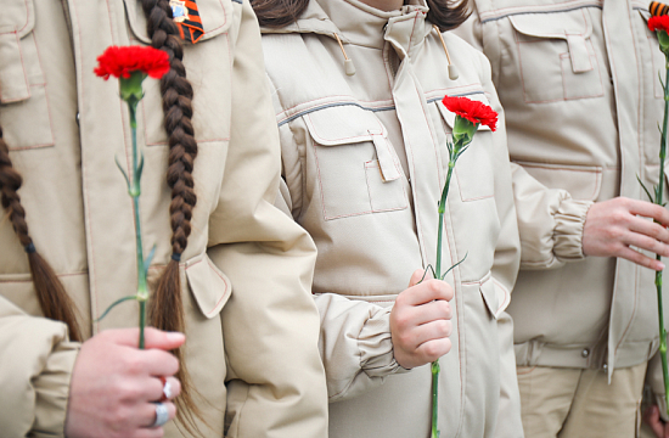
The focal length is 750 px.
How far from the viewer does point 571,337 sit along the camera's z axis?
7.47 feet

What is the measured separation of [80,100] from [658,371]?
2120 millimetres

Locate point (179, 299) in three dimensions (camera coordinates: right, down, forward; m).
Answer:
(-0.26, 0.14, 1.27)

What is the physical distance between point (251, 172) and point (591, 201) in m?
1.26

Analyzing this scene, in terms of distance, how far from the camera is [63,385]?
105cm

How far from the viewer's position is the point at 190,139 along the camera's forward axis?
4.17 ft

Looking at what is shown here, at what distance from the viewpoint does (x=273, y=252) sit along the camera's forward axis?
148 cm

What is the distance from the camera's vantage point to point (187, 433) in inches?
52.0

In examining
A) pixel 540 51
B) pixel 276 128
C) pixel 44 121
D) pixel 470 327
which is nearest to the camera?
pixel 44 121

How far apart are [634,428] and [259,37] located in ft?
6.04

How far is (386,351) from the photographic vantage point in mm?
1530

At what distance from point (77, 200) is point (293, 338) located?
47 centimetres

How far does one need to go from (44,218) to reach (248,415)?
0.52 m

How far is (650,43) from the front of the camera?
2370 millimetres

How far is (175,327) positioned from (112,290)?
0.12 m

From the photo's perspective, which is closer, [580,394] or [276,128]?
[276,128]

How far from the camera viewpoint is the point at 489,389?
182 cm

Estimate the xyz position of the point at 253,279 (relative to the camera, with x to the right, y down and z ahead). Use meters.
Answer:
(-0.15, 0.11, 1.43)

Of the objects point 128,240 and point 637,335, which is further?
point 637,335

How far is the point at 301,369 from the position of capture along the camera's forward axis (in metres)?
1.40

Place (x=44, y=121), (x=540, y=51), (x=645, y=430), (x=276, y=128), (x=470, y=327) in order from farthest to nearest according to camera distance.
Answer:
(x=645, y=430), (x=540, y=51), (x=470, y=327), (x=276, y=128), (x=44, y=121)

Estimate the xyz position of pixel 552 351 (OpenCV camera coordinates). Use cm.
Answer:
(68, 41, 231)

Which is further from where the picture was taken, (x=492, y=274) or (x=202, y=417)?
(x=492, y=274)
